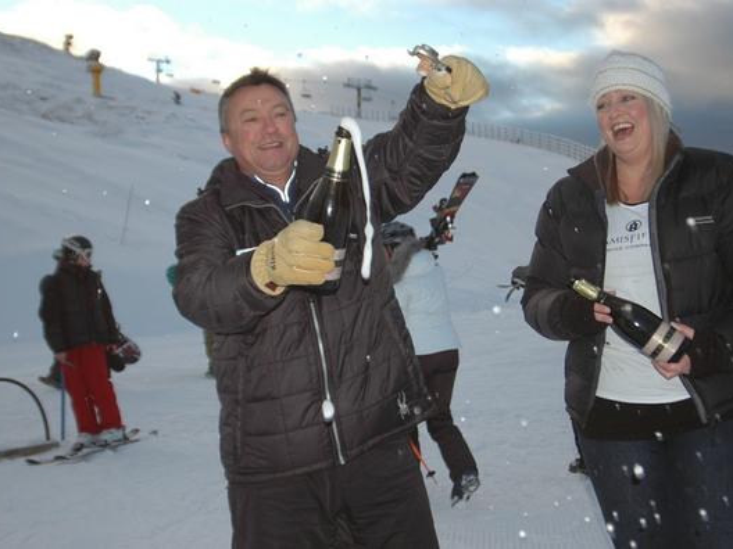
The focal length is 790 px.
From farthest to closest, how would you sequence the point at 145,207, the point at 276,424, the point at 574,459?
the point at 145,207, the point at 574,459, the point at 276,424

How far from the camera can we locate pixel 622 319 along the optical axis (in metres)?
2.83

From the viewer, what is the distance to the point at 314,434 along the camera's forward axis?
2701 millimetres

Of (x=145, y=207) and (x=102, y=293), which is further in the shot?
(x=145, y=207)

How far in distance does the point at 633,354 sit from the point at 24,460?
20.5 ft

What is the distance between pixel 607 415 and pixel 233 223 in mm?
1533

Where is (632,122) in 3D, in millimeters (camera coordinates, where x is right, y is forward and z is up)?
(999, 2989, 571)

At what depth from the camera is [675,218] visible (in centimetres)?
281

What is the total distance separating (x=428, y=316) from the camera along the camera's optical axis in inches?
226

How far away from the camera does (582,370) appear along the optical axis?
9.90ft

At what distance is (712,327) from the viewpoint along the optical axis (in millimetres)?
2718

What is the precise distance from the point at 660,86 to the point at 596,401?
1.22 meters

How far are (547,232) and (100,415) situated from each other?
19.6ft

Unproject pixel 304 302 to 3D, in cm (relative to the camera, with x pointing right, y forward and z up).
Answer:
(-21, 270, -10)

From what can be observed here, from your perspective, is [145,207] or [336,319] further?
[145,207]

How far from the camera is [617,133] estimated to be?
2.99m

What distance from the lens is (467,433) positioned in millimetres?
7708

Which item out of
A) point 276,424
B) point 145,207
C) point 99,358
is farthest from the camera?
point 145,207

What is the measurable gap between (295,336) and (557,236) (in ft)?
3.79

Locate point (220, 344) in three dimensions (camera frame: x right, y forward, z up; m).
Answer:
(-0.52, 2.82, -0.25)

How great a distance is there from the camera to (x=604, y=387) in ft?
9.74

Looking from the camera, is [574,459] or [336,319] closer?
[336,319]

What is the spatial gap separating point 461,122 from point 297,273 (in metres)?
1.08
